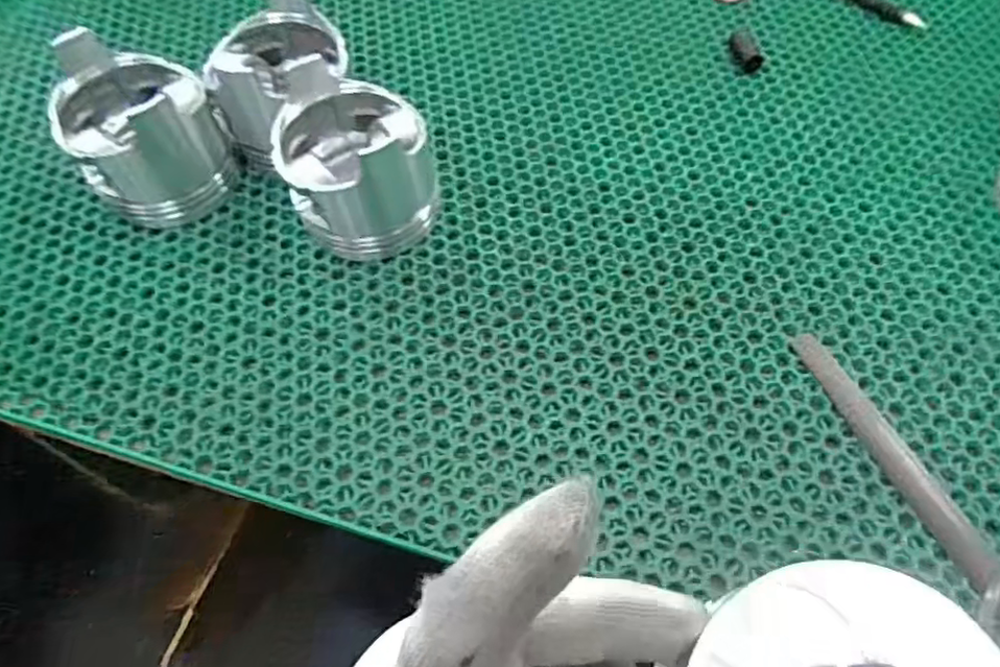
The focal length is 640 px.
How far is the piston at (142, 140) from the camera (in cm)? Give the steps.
Edge pixels: (63, 32), (205, 216)
Real size ≈ 14.3 cm
Apparent size = √((205 − 63)² + (216 − 32)²) = 232 px
Depth = focal length × real size / apparent size = 640 × 14.3 / 232 = 39.4 cm
